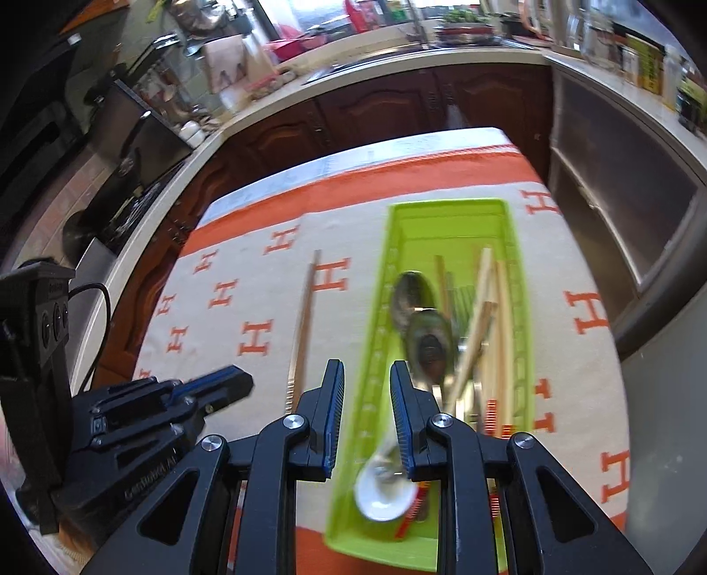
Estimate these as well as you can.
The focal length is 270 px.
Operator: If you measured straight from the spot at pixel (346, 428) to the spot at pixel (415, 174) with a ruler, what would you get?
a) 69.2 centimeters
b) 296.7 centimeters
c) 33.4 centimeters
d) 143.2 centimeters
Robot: c) 33.4 centimeters
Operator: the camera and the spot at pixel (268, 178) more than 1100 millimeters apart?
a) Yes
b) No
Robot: b) No
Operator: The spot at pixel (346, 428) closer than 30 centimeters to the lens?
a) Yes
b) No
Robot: a) Yes
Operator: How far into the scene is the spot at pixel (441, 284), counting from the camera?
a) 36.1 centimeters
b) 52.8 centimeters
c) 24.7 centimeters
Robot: c) 24.7 centimeters
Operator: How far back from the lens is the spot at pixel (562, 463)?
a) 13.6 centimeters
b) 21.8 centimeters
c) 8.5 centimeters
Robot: a) 13.6 centimeters
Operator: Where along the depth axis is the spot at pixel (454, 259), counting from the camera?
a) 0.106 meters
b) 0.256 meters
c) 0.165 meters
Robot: b) 0.256 meters
